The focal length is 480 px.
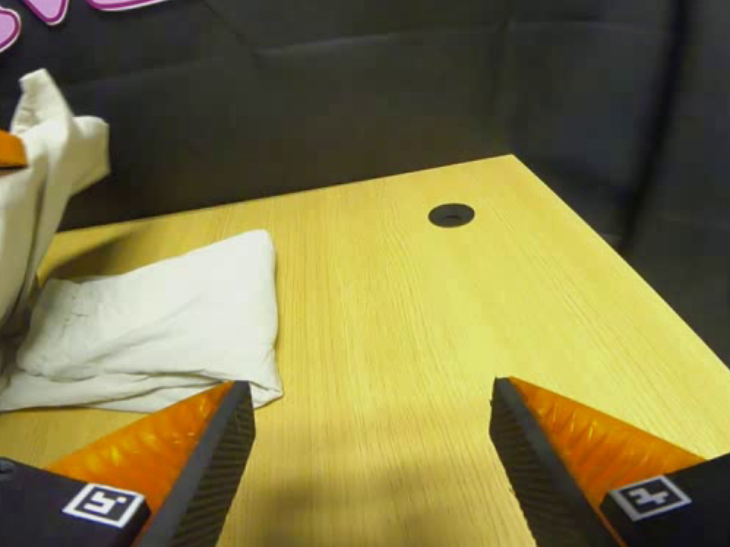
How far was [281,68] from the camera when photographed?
0.482 m

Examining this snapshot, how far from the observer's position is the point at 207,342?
39.2 centimetres

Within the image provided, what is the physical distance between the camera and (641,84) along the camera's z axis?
1.678ft

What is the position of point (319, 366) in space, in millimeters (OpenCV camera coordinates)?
(-38, 91, 391)

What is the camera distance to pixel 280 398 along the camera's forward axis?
368 mm

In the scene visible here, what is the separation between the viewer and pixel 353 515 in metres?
0.276

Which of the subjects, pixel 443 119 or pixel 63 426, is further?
pixel 443 119

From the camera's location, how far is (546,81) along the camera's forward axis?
1.773 ft

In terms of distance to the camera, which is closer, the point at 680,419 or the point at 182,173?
the point at 680,419

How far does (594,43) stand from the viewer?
49.4 cm

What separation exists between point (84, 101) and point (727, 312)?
0.957m

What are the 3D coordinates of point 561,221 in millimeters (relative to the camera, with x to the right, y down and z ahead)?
(227, -61, 508)

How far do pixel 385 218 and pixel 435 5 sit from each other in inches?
11.68

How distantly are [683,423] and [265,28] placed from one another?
58.2 cm

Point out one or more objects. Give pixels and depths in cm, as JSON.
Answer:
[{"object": "light wooden table", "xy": [413, 379], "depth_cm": 36.8}]

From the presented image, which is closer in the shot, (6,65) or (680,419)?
(680,419)

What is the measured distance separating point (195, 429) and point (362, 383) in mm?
255

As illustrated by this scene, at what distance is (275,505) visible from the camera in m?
0.287
